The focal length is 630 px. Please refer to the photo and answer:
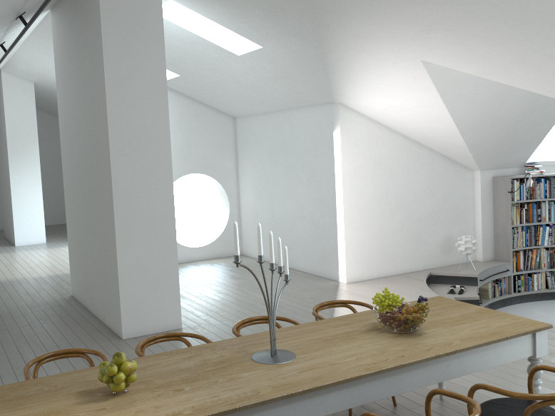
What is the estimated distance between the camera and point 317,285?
924 centimetres

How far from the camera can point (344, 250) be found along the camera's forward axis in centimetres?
921

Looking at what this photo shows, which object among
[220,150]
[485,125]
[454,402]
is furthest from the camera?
[220,150]

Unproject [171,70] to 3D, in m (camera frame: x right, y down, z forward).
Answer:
(-1.70, -2.20, 10.05)

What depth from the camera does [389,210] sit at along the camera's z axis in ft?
31.4

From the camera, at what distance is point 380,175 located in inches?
372

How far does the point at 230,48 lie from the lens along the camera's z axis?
8.26 meters

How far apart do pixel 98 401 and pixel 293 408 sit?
3.27ft

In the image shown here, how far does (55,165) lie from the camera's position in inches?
746

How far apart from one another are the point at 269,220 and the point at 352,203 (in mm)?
2248

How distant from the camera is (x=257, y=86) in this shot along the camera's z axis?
9462mm

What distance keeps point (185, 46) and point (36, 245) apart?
323 inches

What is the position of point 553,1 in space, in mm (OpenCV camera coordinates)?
(2103, -1575, 4894)

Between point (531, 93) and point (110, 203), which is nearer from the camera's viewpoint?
point (110, 203)

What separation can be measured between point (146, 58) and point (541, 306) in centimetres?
724

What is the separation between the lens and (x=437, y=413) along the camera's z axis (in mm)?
4784

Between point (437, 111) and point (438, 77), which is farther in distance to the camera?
point (437, 111)

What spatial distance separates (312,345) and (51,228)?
15607mm

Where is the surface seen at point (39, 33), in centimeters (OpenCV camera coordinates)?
(-395, -289, 1028)

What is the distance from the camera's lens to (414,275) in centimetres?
958

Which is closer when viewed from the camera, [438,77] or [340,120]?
[438,77]

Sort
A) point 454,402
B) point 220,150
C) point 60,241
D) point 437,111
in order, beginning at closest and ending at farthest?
point 454,402
point 437,111
point 220,150
point 60,241

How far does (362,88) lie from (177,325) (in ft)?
12.3
